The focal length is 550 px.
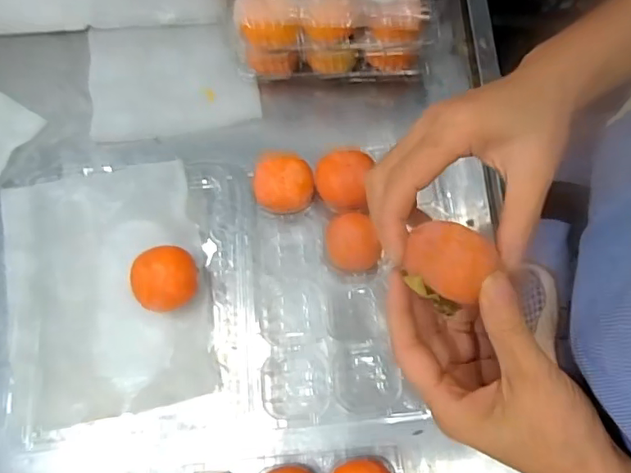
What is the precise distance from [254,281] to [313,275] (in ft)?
0.163

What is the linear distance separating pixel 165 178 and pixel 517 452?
0.350m

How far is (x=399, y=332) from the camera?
27.8cm

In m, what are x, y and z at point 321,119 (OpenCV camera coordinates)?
(0.006, -0.109, 0.519)

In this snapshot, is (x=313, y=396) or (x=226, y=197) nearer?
(x=313, y=396)

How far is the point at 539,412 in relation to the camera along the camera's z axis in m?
0.244

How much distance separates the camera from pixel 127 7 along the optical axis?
51.4 centimetres

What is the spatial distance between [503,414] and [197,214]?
0.312m

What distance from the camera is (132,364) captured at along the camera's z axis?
1.453 ft

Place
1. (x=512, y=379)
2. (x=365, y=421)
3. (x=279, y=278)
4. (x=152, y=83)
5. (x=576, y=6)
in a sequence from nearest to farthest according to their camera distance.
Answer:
1. (x=512, y=379)
2. (x=365, y=421)
3. (x=279, y=278)
4. (x=152, y=83)
5. (x=576, y=6)

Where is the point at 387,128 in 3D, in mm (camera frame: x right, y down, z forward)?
(68, -101, 513)

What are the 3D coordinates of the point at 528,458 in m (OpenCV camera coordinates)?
(0.099, 0.104, 0.249)

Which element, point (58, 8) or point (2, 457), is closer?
point (2, 457)

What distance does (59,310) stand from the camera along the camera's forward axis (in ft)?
1.459

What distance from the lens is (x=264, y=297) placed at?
45.7 cm

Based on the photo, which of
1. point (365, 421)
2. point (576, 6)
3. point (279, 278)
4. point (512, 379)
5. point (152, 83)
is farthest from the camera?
point (576, 6)

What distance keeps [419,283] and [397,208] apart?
0.038 metres

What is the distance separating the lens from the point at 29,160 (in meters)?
0.509

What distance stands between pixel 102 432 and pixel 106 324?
82 mm

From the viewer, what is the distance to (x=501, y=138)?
268 millimetres

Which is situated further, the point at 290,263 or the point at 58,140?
the point at 58,140

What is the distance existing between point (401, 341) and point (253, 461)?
200 mm

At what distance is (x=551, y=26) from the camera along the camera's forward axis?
0.945 meters
